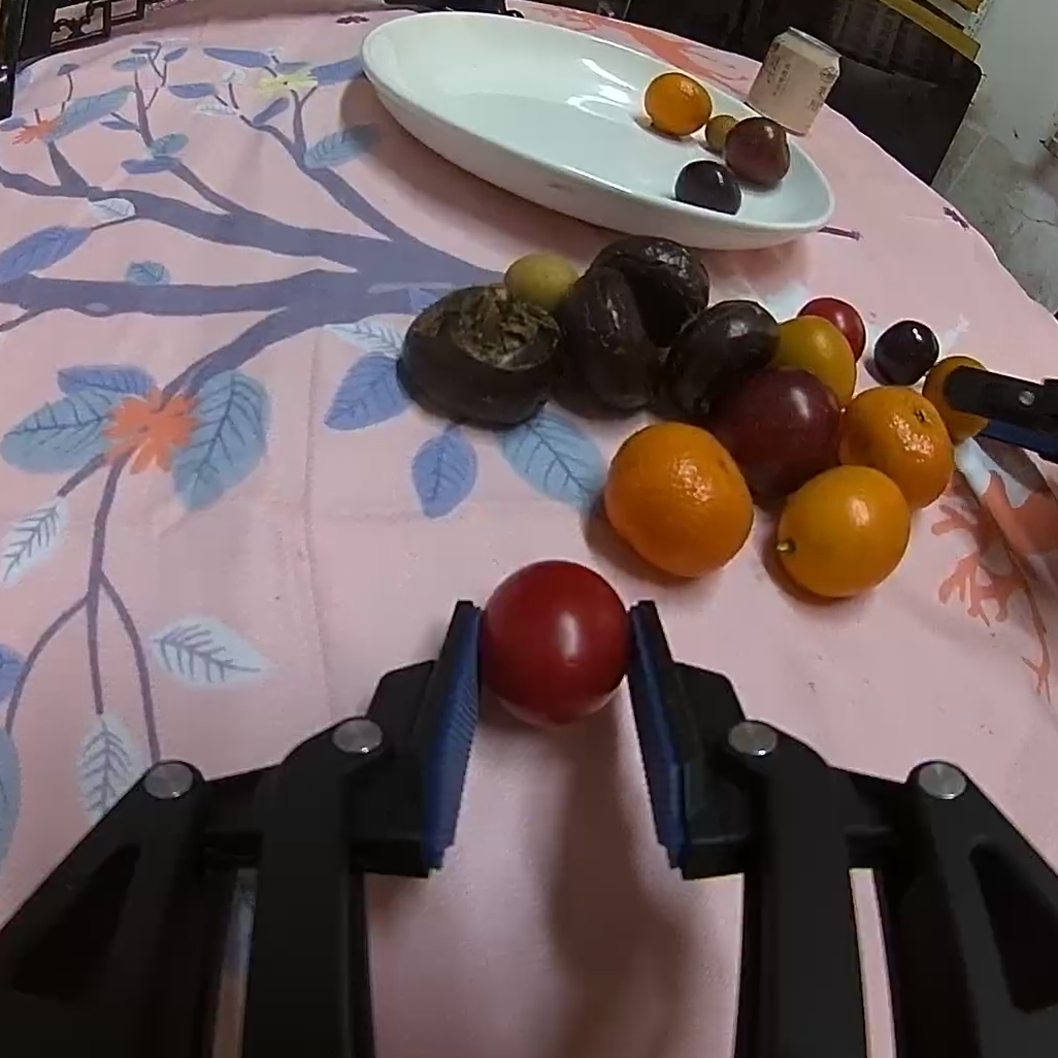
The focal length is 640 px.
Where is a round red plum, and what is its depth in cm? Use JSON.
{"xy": [558, 640], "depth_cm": 10.9}
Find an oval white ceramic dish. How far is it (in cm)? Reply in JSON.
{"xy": [511, 112], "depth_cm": 30.3}
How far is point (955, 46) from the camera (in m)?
1.11
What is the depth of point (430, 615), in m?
0.13
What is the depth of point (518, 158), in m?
0.20
